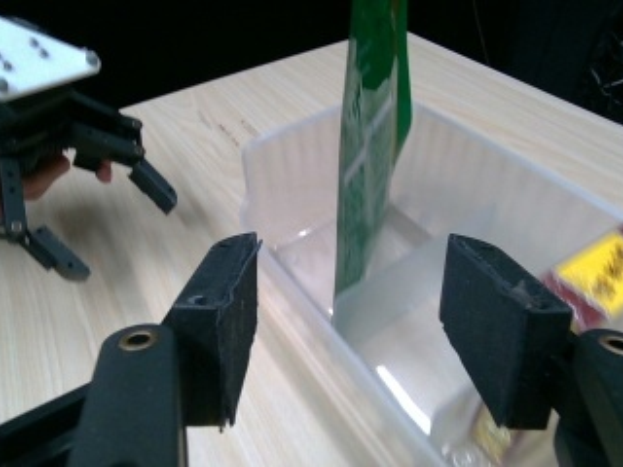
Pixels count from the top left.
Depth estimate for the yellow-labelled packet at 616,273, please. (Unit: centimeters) 15.3 centimeters.
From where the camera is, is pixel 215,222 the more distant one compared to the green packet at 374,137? Yes.
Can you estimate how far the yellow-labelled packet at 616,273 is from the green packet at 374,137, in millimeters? 107 millimeters.
